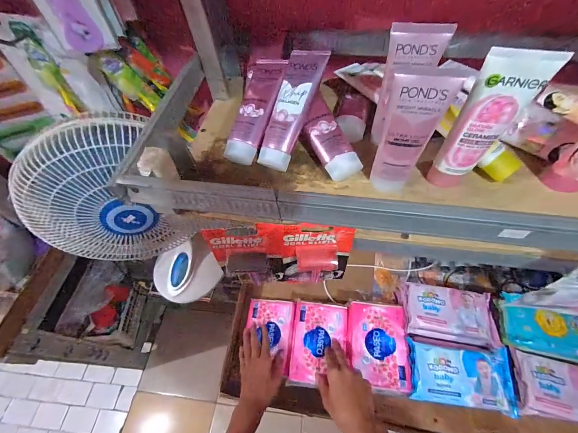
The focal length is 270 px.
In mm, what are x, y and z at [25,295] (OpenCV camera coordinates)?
(-717, 215, 745)

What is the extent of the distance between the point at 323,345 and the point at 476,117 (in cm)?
49.5

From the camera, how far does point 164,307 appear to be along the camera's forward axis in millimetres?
1480

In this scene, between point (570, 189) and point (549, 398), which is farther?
point (549, 398)

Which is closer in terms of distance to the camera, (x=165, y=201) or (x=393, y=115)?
(x=393, y=115)

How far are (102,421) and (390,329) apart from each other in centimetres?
143.0

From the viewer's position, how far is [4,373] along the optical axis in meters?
1.350

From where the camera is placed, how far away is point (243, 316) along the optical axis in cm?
67.3

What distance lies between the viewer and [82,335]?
3.389 feet

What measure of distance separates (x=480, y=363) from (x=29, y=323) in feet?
3.644

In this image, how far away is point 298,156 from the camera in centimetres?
38.2

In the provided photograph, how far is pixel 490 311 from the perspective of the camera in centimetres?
55.6

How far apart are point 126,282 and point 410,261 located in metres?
1.093

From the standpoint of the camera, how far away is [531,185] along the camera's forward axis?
338 millimetres

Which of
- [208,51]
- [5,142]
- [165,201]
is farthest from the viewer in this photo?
[5,142]

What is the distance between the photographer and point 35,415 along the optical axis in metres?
1.251

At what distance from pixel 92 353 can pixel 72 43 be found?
1.099m

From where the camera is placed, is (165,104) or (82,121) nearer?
(165,104)

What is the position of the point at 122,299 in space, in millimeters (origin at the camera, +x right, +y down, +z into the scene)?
(-693, 346, 1136)

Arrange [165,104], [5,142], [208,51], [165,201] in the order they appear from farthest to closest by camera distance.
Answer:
[5,142], [208,51], [165,104], [165,201]

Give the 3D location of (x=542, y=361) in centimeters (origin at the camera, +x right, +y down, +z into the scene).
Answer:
(46.3, 26.5, 49.8)

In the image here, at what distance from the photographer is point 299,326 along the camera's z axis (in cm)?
59.3

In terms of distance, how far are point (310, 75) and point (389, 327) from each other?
1.630 feet
